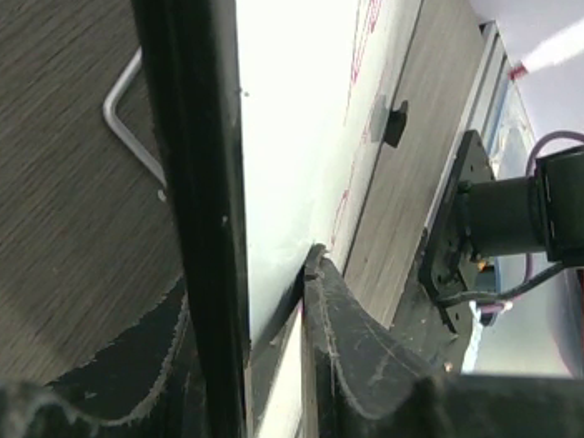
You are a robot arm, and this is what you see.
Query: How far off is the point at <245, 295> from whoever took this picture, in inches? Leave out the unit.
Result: 3.2
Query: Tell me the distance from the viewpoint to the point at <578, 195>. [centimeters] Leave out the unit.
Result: 47.2
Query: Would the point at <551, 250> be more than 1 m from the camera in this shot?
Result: nope
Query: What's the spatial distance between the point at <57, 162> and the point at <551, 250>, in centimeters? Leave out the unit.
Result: 38.6
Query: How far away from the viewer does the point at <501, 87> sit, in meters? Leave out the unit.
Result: 0.736
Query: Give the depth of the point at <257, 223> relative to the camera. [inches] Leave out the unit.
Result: 3.3
